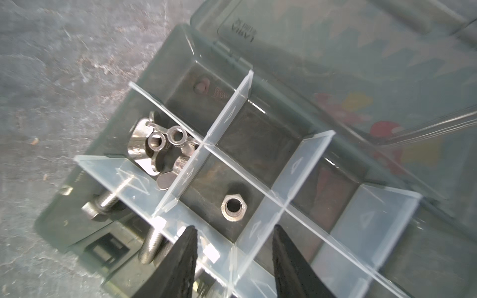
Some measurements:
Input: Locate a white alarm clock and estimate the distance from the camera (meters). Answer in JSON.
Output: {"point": null, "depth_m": null}
Input: Give the pixel coordinates of a silver hex nut. Answer in JSON.
Output: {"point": [233, 206]}
